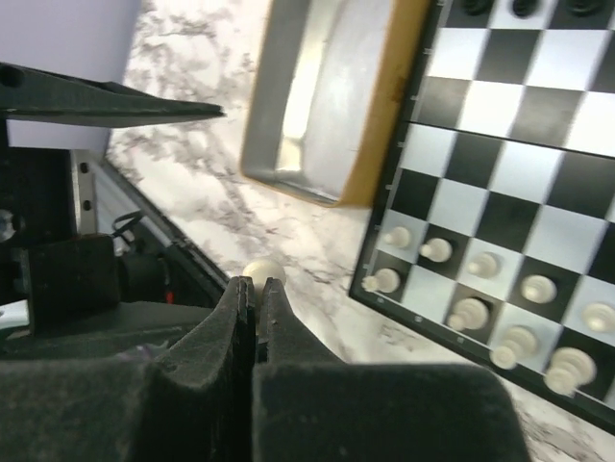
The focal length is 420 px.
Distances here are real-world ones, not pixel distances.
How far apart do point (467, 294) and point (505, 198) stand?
65mm

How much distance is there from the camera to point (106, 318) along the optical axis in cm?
19.1

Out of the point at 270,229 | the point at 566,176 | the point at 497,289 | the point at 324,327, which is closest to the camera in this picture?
the point at 566,176

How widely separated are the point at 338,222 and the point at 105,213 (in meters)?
0.438

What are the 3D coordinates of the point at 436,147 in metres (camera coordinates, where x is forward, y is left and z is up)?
(0.291, -0.087, 0.057)

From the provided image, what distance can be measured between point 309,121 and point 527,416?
0.275m

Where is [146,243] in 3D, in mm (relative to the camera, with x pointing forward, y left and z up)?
(545, 217, -17)

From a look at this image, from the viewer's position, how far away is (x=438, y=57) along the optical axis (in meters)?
0.288

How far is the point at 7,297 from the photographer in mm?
180

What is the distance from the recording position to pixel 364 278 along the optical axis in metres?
0.298

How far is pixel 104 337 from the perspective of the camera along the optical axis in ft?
0.561

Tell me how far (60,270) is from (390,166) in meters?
0.227

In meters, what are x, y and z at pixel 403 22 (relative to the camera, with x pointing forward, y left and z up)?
(0.281, -0.063, 0.138)

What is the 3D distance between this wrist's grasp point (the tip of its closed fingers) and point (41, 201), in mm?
126

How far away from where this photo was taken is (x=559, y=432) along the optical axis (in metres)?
0.265

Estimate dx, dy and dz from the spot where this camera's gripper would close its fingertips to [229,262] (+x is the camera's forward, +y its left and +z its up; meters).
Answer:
(0.305, 0.070, -0.014)

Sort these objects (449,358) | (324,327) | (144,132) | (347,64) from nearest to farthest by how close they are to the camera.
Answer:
1. (449,358)
2. (347,64)
3. (324,327)
4. (144,132)

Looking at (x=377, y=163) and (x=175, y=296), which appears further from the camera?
(x=175, y=296)

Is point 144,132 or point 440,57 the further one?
point 144,132

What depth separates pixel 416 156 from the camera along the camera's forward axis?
300 mm

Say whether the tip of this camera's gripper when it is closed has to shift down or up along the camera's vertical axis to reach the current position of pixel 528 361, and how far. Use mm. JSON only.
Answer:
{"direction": "down", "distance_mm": 59}

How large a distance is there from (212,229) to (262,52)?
0.204 metres

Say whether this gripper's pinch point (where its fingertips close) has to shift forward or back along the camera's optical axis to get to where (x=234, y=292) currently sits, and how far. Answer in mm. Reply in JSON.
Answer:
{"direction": "back", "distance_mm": 26}

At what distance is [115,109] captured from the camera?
0.163 m

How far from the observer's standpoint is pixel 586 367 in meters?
0.235

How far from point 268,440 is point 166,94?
55.7cm

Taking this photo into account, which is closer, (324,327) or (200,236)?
(324,327)
